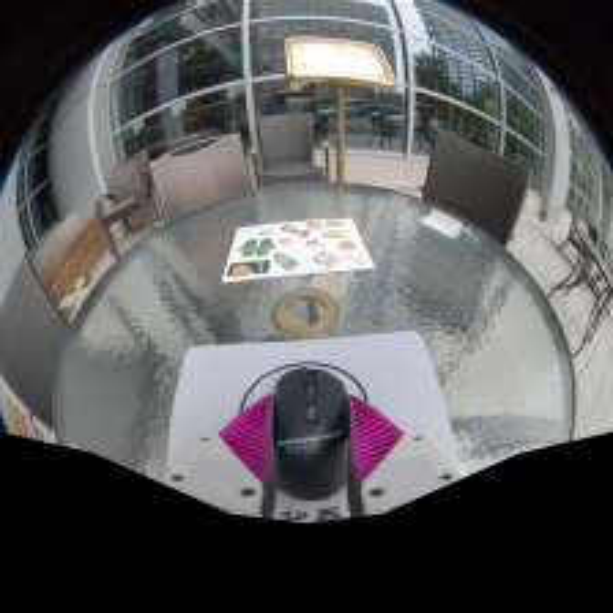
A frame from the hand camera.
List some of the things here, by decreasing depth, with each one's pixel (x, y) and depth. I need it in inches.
1. black metal chair: [288, 140]; 73.9 in
2. black metal chair: [127, 195]; 73.9 in
3. black metal chair: [463, 179]; 30.9 in
4. sticker sheet: [316, 244]; 14.7 in
5. beige tape roll: [324, 327]; 10.4 in
6. white paper sheet: [398, 376]; 8.5 in

